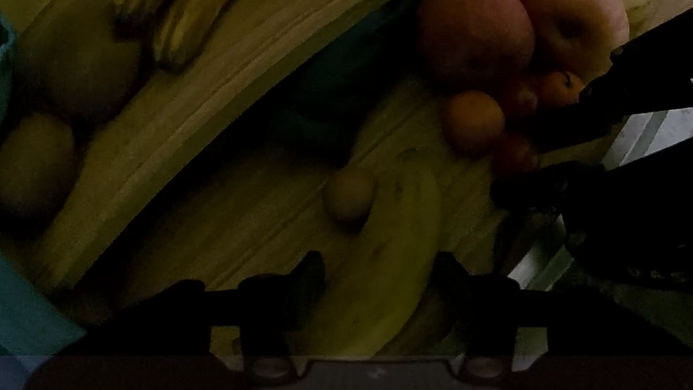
width of the small round fruit located at (472,117) in scene: 3 cm
more distant of the banana located at (374,292) / the small round fruit located at (472,117): the small round fruit
